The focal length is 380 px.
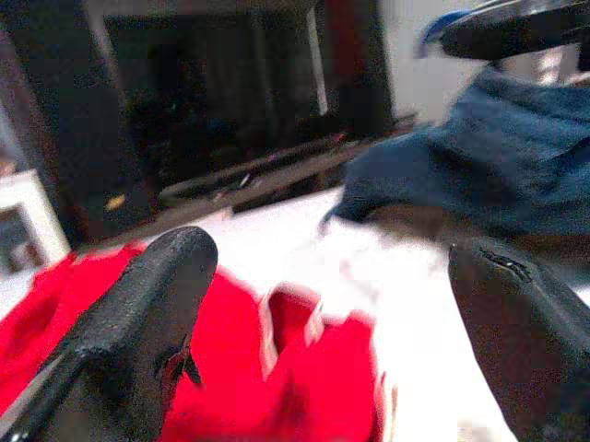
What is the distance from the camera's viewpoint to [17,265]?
1.135 m

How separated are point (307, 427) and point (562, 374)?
135 millimetres

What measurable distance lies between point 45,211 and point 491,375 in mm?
1278

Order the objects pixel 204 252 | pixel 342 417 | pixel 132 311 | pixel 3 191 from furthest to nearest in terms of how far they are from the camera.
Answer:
pixel 3 191
pixel 342 417
pixel 204 252
pixel 132 311

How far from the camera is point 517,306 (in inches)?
2.77

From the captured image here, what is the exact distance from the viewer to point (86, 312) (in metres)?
0.063

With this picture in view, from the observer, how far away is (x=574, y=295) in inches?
2.65

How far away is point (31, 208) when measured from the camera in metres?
1.068

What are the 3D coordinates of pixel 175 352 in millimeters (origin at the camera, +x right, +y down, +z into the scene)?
(-25, 27, 76)

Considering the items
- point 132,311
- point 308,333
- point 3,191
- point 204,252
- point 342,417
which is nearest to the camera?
point 132,311

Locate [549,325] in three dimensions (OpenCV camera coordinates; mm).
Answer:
(41, 17, 62)

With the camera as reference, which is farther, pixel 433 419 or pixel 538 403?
pixel 433 419

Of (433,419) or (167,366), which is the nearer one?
(167,366)

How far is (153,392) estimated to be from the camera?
6.7 centimetres

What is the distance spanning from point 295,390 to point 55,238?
1.174 metres

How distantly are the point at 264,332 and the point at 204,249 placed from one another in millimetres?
184

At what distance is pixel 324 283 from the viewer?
418 mm

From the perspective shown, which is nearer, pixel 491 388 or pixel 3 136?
pixel 491 388

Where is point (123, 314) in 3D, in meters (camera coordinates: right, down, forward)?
(-0.029, 0.015, 0.062)

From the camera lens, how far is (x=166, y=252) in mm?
80

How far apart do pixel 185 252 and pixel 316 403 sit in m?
0.126

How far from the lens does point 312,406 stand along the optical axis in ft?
0.578

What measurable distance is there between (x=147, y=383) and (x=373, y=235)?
409mm
